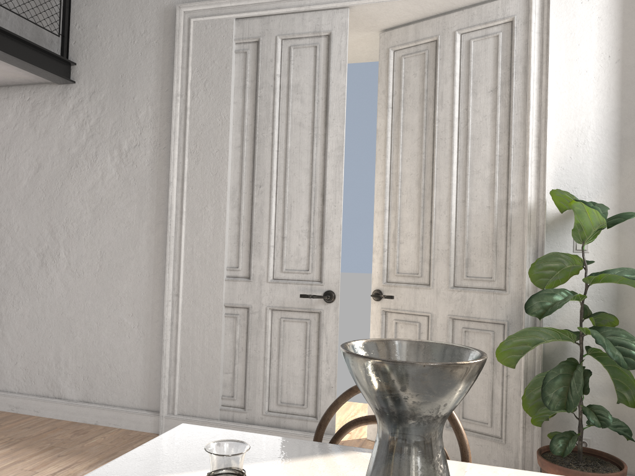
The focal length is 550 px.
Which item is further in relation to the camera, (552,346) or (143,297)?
(143,297)

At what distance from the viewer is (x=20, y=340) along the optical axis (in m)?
4.12

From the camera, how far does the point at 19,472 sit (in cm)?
300

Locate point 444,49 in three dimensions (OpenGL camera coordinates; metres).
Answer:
(0.80, 1.23, -3.49)

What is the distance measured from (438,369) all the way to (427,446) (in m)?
0.07

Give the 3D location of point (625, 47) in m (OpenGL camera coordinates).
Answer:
(1.67, 1.06, -2.99)

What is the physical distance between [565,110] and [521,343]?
1.31m

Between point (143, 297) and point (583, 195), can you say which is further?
point (143, 297)

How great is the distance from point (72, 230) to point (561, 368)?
3.34 metres

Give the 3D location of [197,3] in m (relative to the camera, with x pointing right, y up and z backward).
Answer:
(-0.81, 1.62, -3.72)

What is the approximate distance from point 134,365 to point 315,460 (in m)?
2.91

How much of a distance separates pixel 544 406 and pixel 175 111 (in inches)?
115

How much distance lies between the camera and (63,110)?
13.4ft

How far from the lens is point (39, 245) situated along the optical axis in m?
4.09

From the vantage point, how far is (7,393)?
4.11 m

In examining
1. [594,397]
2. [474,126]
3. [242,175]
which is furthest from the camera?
[242,175]

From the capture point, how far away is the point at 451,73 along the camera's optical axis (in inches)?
136

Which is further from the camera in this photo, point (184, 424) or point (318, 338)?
point (318, 338)

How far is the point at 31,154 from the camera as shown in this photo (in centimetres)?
415

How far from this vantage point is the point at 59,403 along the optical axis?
3957 mm

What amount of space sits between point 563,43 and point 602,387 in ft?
6.26

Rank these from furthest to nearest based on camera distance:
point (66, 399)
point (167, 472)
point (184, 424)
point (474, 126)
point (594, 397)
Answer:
point (66, 399) > point (474, 126) > point (594, 397) > point (184, 424) > point (167, 472)

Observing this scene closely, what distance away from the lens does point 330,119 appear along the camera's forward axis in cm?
349
